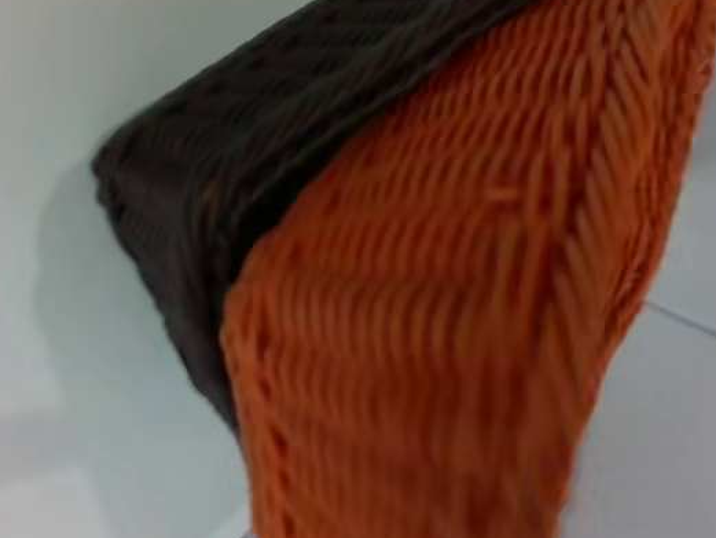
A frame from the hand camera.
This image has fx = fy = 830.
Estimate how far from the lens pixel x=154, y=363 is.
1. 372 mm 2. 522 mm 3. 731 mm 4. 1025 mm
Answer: 1
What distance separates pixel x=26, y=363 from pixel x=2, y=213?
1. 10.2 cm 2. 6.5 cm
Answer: 2
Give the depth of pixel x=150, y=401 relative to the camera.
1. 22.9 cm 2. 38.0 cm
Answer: 2
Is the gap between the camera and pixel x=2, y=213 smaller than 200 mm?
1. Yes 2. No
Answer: 2
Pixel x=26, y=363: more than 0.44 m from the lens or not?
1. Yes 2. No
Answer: 2
